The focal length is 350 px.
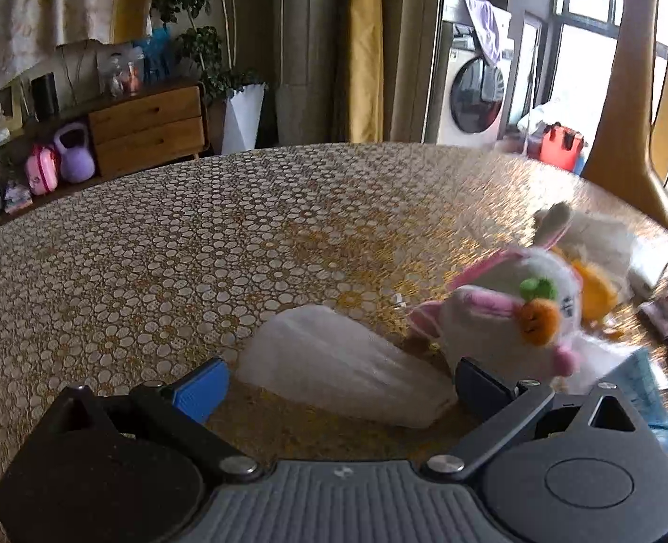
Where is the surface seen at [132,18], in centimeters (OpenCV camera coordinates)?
(-88.6, -110.3, 105.1)

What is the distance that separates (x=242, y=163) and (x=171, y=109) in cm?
108.9

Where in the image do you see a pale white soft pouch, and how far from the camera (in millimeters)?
[340, 367], 212 millimeters

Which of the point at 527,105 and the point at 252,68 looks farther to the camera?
the point at 527,105

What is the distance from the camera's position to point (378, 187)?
0.434 meters

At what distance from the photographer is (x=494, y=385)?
0.105 m

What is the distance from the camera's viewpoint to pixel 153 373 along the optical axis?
213mm

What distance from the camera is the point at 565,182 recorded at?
0.519 m

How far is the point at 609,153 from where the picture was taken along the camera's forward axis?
660 millimetres

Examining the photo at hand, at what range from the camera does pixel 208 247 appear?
12.85 inches

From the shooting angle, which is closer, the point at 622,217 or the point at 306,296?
the point at 306,296

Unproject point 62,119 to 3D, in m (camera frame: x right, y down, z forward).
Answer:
(-1.144, -0.639, 1.055)

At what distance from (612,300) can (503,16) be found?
6.790 feet

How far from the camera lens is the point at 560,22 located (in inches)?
67.89

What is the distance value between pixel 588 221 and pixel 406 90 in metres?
1.385

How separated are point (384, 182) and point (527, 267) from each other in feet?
0.991

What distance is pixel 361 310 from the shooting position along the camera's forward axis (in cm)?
26.8

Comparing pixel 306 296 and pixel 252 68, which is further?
pixel 252 68
